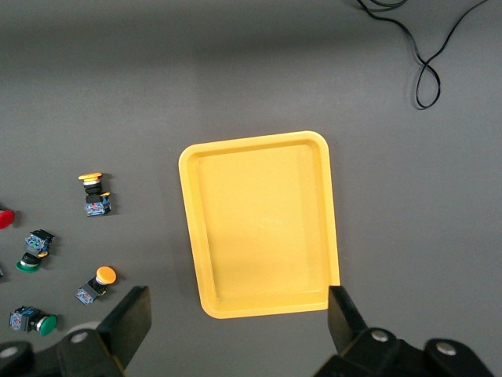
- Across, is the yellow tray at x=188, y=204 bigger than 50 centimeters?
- No.
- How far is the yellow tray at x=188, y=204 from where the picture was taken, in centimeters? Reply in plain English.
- The camera sees the yellow tray at x=188, y=204 at a depth of 55.4 centimeters.
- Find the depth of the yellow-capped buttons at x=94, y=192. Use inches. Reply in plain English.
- The yellow-capped buttons at x=94, y=192 appears at a camera distance of 22.3 inches.
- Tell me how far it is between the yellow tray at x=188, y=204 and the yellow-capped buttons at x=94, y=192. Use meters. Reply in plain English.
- The distance from the yellow tray at x=188, y=204 to the yellow-capped buttons at x=94, y=192 is 0.182 meters.
